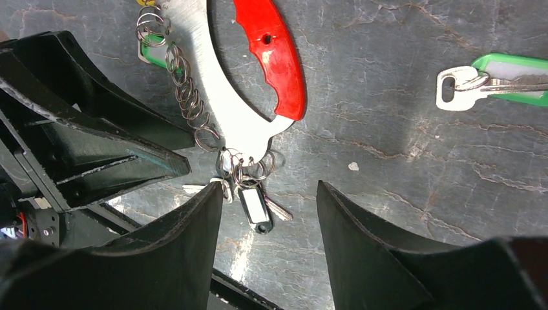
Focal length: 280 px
nearest pick (the point at (x=464, y=186), the point at (x=104, y=210)): The point at (x=464, y=186).
distance from camera to the point at (x=365, y=181): 19.5 cm.
the point at (x=187, y=88) camera distance: 22.8 cm.
Euclidean distance the point at (x=464, y=186) to the point at (x=187, y=88): 21.1 cm.
real distance the point at (x=306, y=232) to the point at (x=114, y=90): 18.5 cm.
